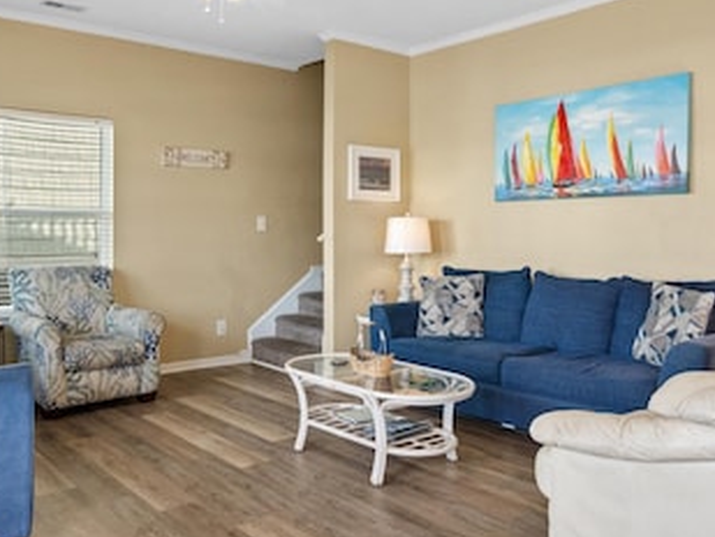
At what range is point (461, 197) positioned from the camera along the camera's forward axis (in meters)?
5.45

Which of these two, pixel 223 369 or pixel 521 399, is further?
pixel 223 369

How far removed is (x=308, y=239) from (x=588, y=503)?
4629 mm

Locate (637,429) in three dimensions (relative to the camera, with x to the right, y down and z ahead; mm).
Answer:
(797, 454, 2073)

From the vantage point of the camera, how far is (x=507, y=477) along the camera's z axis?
11.2 feet

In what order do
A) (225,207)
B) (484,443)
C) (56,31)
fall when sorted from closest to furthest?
(484,443)
(56,31)
(225,207)

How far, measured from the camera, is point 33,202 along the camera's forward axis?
4.98m

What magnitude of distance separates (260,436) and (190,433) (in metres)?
0.40

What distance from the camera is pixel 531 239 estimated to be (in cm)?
499

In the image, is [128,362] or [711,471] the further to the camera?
[128,362]

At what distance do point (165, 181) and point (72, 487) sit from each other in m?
2.93

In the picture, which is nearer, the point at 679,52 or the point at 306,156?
the point at 679,52

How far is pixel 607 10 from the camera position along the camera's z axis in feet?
14.7

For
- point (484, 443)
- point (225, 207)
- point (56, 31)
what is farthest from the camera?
point (225, 207)

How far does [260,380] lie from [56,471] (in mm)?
2113

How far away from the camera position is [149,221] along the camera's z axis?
5.54 meters

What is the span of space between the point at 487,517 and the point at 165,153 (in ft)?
12.7

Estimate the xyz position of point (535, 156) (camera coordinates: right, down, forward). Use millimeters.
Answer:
(1236, -794, 4918)

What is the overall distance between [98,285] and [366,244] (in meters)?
2.04

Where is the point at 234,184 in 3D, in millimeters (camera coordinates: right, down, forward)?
(-1073, -745, 6056)

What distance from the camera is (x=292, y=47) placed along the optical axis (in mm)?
5764

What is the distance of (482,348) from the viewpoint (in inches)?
168

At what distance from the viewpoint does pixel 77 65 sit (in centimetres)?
511
